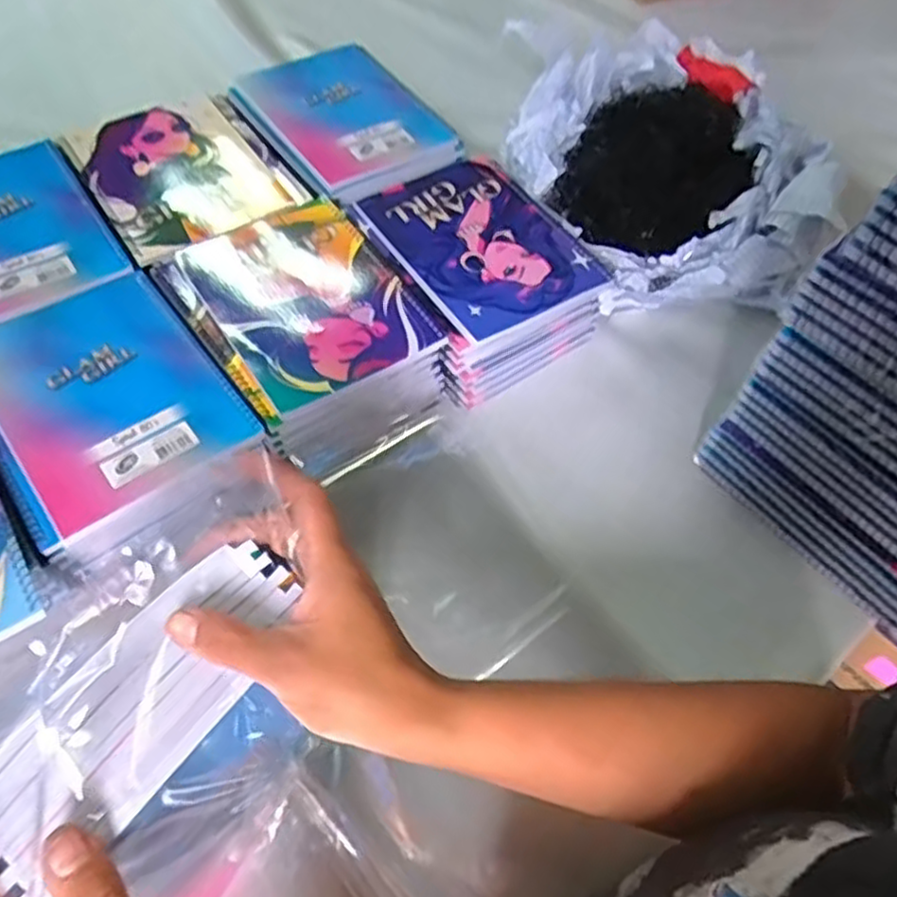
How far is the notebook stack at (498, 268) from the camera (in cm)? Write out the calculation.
Edges: (439, 168), (542, 367)
True size ≈ 20.6 cm
Apparent size = √((542 - 439)² + (367 - 168)²) = 224 px
Focal length ≈ 720 px
Depth = focal length · true size / apparent size = 720 · 20.6 / 224 = 66.2 cm
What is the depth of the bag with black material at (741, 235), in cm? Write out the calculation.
Edges: (504, 165), (839, 165)
True size ≈ 33.9 cm
Apparent size = 839 - 504 = 335 px
Depth = focal length · true size / apparent size = 720 · 33.9 / 335 = 72.9 cm
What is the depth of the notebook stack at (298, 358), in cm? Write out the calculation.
Edges: (238, 228), (396, 443)
True size ≈ 22.7 cm
Apparent size = √((396 - 238)² + (443 - 228)²) = 267 px
Depth = focal length · true size / apparent size = 720 · 22.7 / 267 = 61.2 cm
